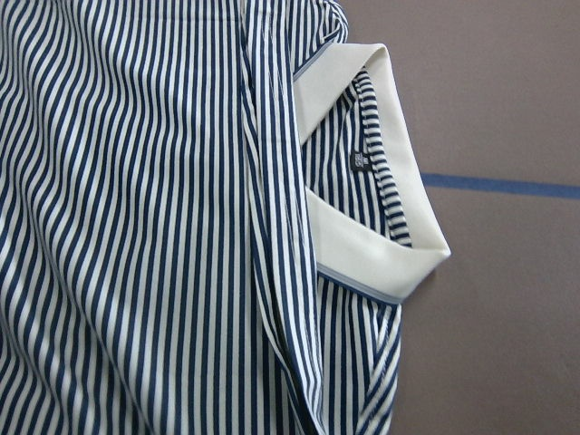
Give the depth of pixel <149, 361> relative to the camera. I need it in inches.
8.2 in

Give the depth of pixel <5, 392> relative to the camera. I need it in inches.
8.0 in

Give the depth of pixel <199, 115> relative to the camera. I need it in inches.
10.9 in

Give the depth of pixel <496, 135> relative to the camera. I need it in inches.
11.7 in

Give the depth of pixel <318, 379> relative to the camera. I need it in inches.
8.1 in

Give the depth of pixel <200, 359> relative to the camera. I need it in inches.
8.4 in

